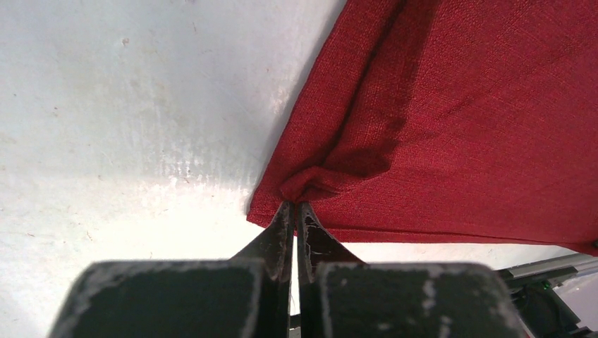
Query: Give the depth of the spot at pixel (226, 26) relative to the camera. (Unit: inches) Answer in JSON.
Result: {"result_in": 3.6}
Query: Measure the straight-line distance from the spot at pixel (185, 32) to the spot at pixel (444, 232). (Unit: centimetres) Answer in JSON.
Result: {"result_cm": 24.7}
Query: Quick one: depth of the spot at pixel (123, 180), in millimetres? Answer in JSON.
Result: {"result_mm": 119}
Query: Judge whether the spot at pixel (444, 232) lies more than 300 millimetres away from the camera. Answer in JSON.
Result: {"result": false}
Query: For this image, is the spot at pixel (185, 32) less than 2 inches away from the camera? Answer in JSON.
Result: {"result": false}
